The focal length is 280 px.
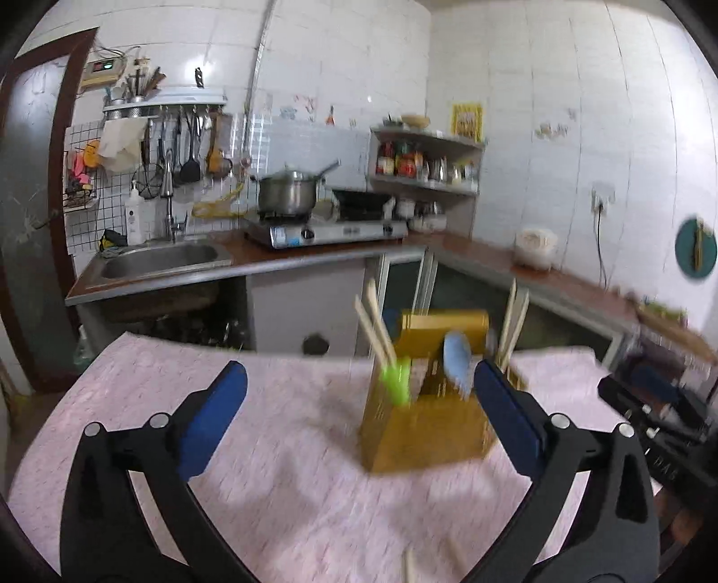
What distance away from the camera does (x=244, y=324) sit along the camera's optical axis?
0.951m

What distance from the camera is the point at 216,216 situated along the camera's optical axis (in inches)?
46.76

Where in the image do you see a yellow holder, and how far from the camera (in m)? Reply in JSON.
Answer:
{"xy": [427, 430], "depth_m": 0.228}

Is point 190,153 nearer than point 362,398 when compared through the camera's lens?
No

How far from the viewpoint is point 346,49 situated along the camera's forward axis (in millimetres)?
1248

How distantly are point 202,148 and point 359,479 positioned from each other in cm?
134.0

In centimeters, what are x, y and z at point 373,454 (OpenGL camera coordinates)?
(1.5, -17.0, -24.3)

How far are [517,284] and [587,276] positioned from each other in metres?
0.664

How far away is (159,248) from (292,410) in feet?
3.111

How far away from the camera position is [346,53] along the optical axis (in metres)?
1.265

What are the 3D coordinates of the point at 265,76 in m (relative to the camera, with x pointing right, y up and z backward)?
(-0.478, 1.075, -1.062)

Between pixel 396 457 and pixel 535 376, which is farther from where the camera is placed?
pixel 535 376

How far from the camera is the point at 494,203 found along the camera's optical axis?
1598mm

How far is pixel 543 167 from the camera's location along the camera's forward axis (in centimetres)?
128.1

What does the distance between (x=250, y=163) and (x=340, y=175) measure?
627mm

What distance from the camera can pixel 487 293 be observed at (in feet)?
3.946

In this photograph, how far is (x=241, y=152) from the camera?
1150mm

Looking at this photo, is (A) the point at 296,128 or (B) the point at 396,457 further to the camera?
(A) the point at 296,128
